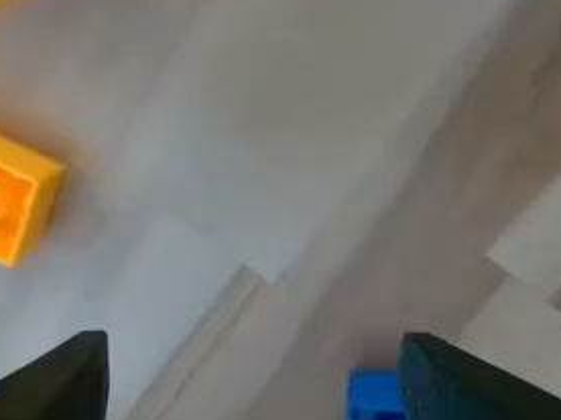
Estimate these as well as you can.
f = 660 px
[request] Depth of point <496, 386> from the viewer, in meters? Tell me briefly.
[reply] The camera sees point <496, 386> at a depth of 0.089 m.
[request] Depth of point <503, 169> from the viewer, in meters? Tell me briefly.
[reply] The camera sees point <503, 169> at a depth of 0.198 m.
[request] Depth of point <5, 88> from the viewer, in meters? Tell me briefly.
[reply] The camera sees point <5, 88> at a depth of 0.206 m.
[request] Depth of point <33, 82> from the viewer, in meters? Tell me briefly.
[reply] The camera sees point <33, 82> at a depth of 0.204 m.
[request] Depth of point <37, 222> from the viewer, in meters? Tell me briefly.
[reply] The camera sees point <37, 222> at a depth of 0.203 m.
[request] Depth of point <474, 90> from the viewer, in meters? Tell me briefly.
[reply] The camera sees point <474, 90> at a depth of 0.192 m.
